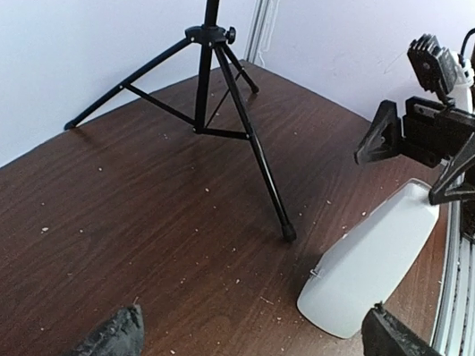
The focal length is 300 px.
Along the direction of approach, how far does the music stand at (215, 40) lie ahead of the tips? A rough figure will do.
The approach depth from the fingertips to the music stand at (215, 40) is about 38 centimetres.
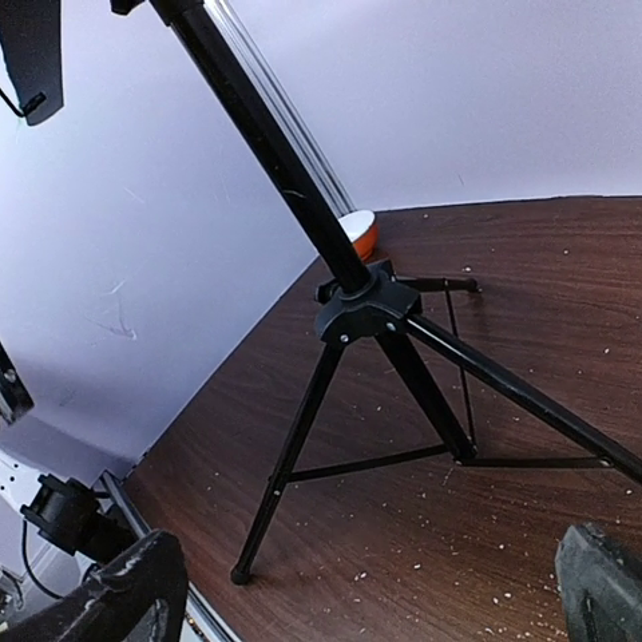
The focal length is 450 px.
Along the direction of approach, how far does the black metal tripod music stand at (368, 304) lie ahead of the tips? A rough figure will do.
The approach depth from the fingertips to the black metal tripod music stand at (368, 304) is about 18 centimetres.
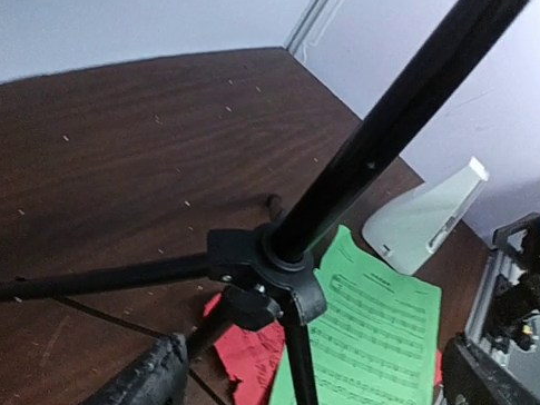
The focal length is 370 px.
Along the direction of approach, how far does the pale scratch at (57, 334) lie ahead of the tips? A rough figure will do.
The approach depth from the fingertips to the pale scratch at (57, 334) is about 11 centimetres.
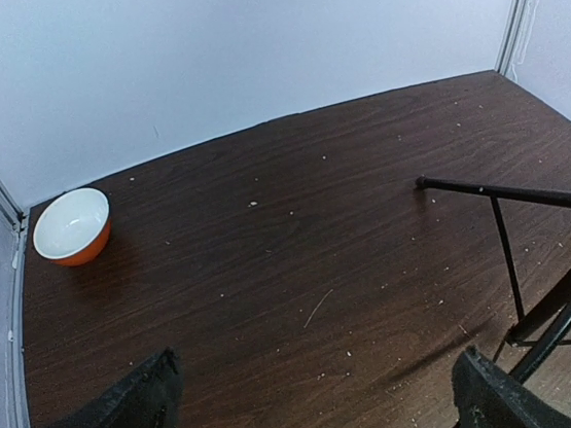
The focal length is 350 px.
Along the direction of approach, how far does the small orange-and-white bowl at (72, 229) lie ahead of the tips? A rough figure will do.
The approach depth from the fingertips to the small orange-and-white bowl at (72, 229) is about 27 centimetres.
